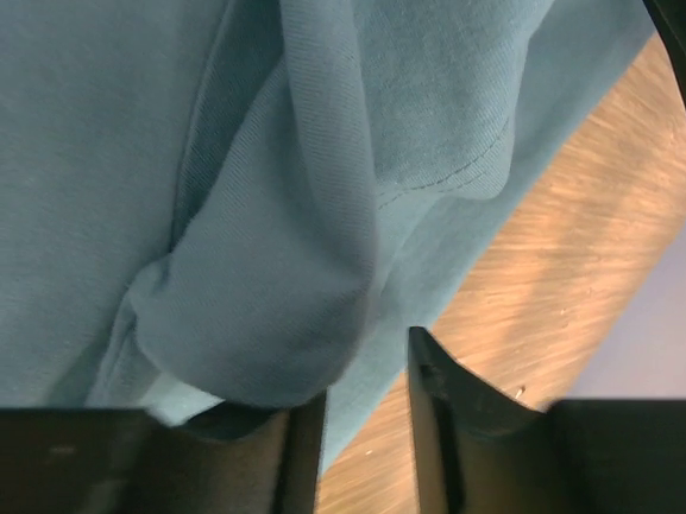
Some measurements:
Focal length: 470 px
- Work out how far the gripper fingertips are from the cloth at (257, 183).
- Distance is 2.6 in.
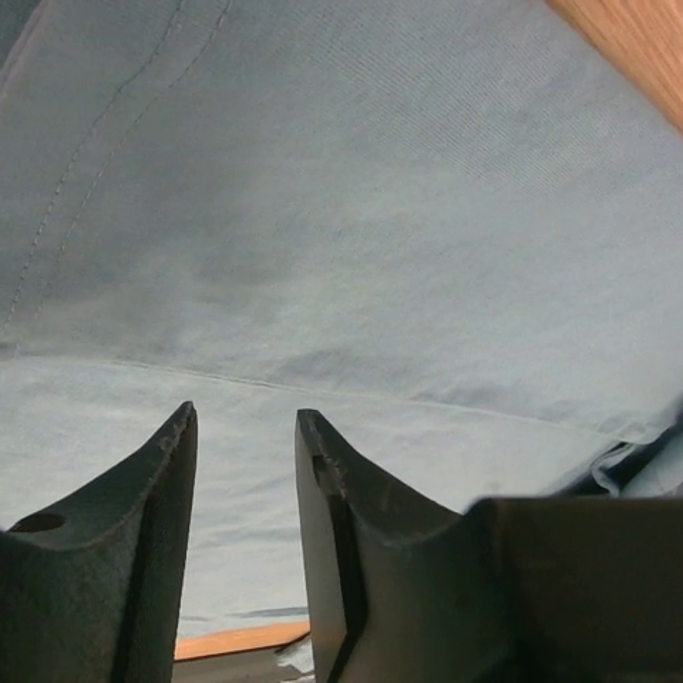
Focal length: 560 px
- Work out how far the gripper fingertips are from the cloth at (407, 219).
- Distance is 2.7 in.
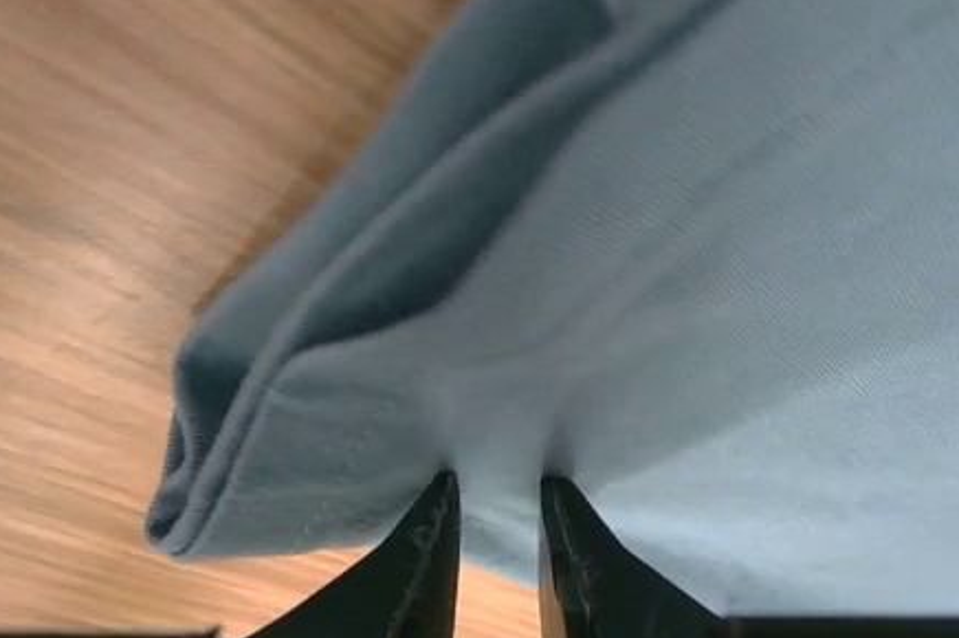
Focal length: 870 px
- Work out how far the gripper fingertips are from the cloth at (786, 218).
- Distance is 2.7 in.
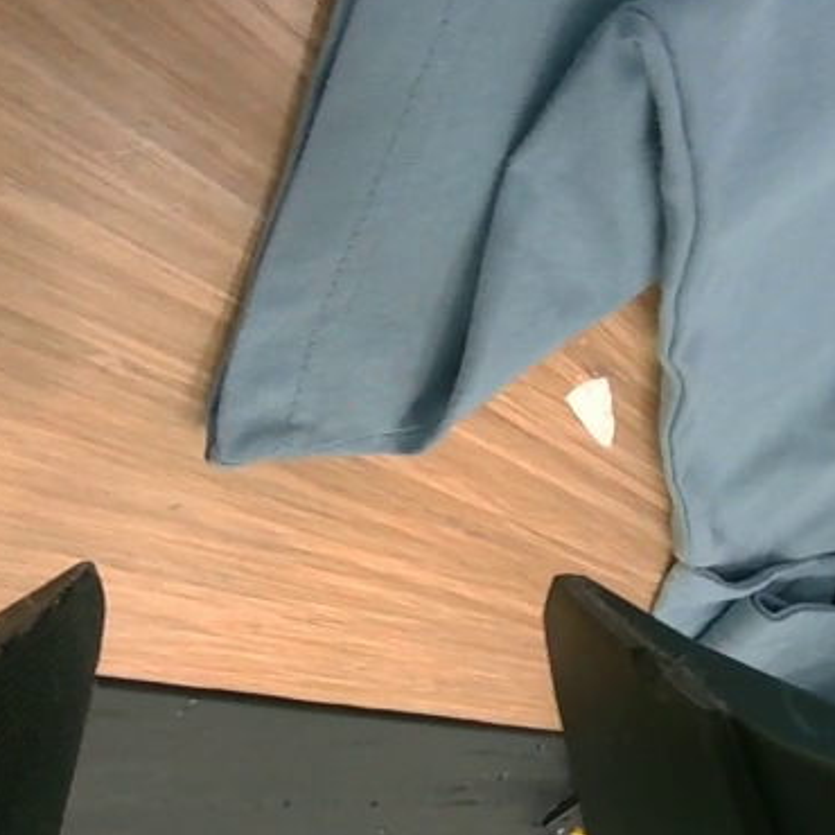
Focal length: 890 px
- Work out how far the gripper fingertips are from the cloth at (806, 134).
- Distance is 5.8 in.
